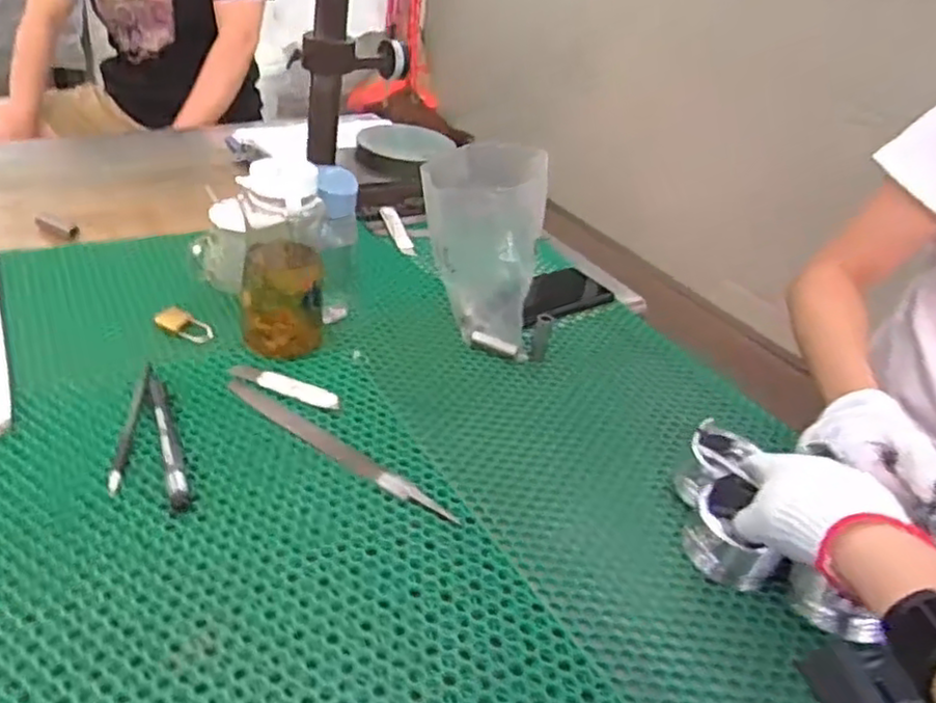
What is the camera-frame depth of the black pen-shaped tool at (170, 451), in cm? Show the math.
Edge pixels: (155, 375), (182, 511)
Actual size across the line of sight ≈ 11.1 cm
Size in the image = √((182 - 155)² + (511 - 375)²) = 139 px
Focal length ≈ 720 px
Distance from the camera = focal length × actual size / size in the image = 720 × 11.1 / 139 = 57.5 cm
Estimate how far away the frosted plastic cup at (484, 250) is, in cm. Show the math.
Edge pixels: (489, 142), (470, 344)
Actual size across the line of sight ≈ 21.2 cm
Size in the image = √((489 - 470)² + (344 - 142)²) = 203 px
Distance from the camera = focal length × actual size / size in the image = 720 × 21.2 / 203 = 75.2 cm
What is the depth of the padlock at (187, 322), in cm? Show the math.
Edge pixels: (157, 312), (211, 339)
Actual size across the line of sight ≈ 6.1 cm
Size in the image = √((211 - 157)² + (339 - 312)²) = 60 px
Distance from the camera = focal length × actual size / size in the image = 720 × 6.1 / 60 = 73.2 cm
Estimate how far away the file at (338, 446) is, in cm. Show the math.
Edge pixels: (228, 382), (455, 523)
Actual size across the line of sight ≈ 22.0 cm
Size in the image = √((455 - 228)² + (523 - 382)²) = 267 px
Distance from the camera = focal length × actual size / size in the image = 720 × 22.0 / 267 = 59.3 cm
